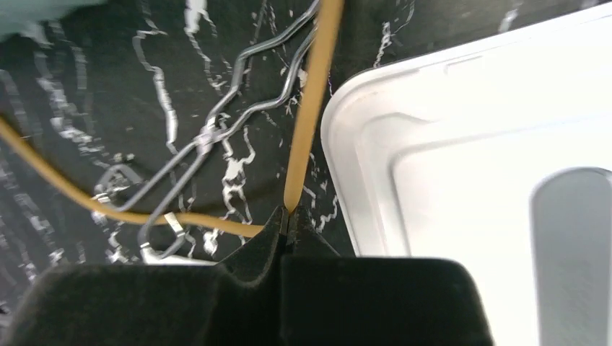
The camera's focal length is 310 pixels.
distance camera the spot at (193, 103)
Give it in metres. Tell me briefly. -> Somewhere near 0.189 m.
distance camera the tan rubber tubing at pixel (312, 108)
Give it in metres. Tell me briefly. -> Somewhere near 0.151 m.
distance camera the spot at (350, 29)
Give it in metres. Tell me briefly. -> Somewhere near 0.148 m.
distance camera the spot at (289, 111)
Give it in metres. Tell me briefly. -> Somewhere near 0.175 m.
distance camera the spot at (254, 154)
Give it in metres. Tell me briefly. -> Somewhere near 0.193 m.
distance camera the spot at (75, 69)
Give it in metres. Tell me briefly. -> Somewhere near 0.203 m.
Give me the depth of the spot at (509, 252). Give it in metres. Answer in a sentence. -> Its depth is about 0.159 m.
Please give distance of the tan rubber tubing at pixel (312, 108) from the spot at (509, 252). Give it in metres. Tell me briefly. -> Straight line: 0.125 m.
